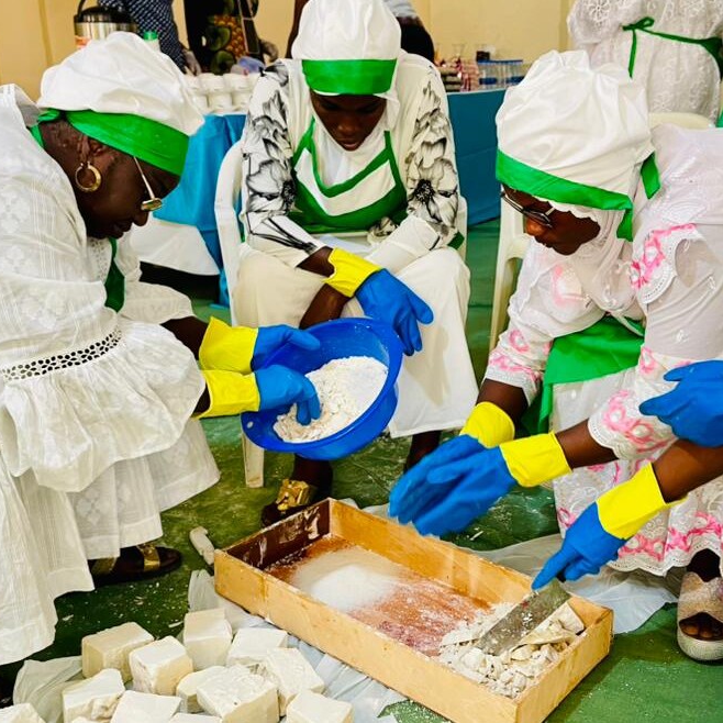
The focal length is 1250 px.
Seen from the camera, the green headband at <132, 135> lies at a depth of 191 centimetres.
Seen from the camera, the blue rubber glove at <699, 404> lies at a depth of 175 centimetres.
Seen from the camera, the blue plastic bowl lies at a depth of 247 centimetres.
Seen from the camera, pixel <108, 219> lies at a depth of 199 centimetres.
